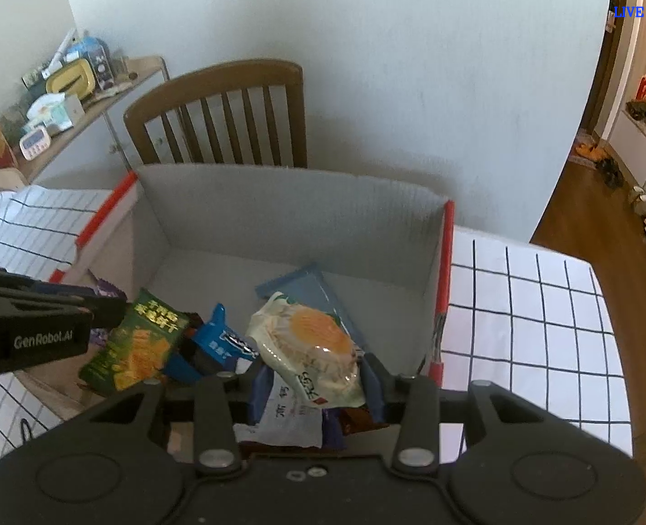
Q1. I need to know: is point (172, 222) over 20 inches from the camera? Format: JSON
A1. {"estimate": false}

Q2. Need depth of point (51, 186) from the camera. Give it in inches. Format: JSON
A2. {"estimate_in": 22.1}

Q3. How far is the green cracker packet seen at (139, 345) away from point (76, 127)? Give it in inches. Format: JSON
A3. {"estimate_in": 29.3}

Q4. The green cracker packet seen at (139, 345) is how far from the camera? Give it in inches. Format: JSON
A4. {"estimate_in": 7.9}

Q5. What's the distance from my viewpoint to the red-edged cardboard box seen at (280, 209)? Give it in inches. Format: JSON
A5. {"estimate_in": 10.6}

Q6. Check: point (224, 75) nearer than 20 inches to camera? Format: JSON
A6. {"estimate": false}

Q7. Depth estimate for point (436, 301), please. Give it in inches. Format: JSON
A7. {"estimate_in": 6.8}

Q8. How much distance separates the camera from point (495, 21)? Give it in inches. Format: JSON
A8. {"estimate_in": 23.7}

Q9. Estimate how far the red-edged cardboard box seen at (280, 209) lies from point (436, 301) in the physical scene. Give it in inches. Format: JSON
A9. {"estimate_in": 5.9}

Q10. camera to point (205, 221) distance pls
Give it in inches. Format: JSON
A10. {"estimate_in": 11.9}

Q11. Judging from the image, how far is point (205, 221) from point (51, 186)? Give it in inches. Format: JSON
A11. {"estimate_in": 22.5}

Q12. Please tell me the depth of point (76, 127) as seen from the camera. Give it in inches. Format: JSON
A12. {"estimate_in": 24.3}

